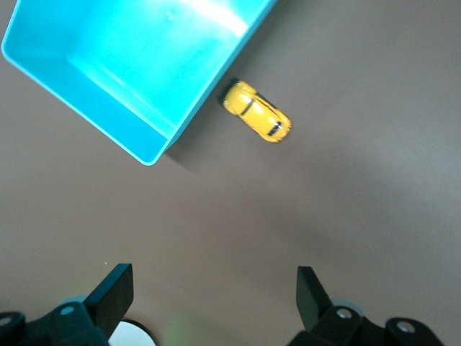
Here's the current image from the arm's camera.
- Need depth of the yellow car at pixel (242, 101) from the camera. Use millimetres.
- Estimated at 403 millimetres.
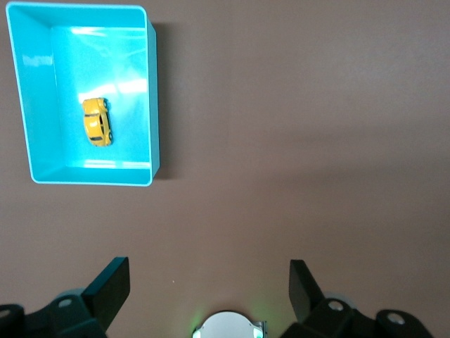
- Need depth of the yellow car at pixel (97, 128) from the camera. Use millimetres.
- Estimated at 576 millimetres.
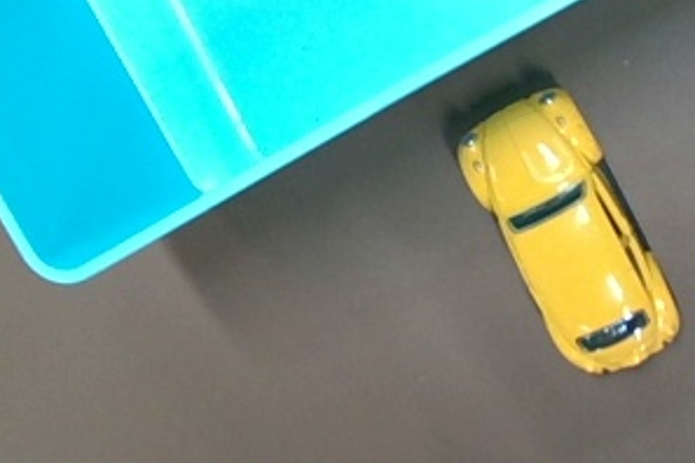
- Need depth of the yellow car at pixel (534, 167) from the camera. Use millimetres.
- Estimated at 318 millimetres.
